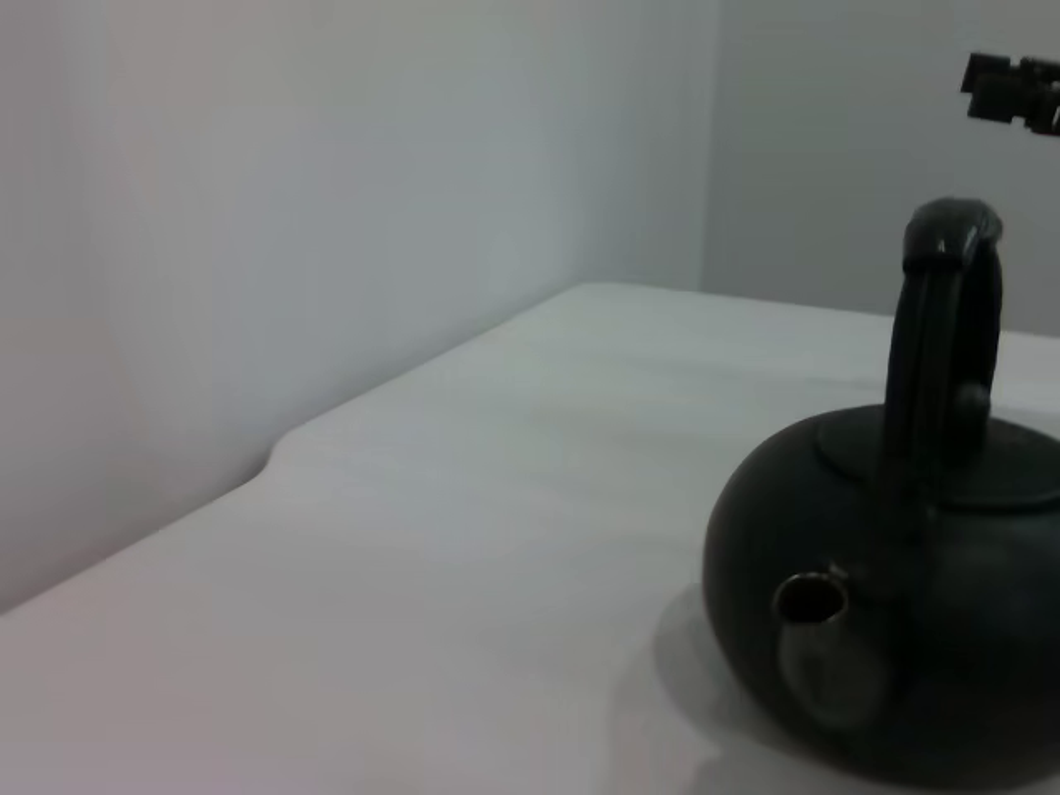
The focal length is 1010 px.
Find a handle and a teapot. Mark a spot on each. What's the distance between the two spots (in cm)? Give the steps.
Handle: at (948, 322), depth ~ 25.5 cm
Teapot: at (881, 562), depth ~ 25.7 cm
Offset across the image ~ 6.3 cm
Depth offset = 25.7 - 25.5 = 0.2 cm
Total distance = sqrt(offset across the image**2 + depth offset**2) = sqrt(6.3**2 + 0.2**2) = 6.3 cm
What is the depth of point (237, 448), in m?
0.486
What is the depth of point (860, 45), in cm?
77.1
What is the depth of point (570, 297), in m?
0.742
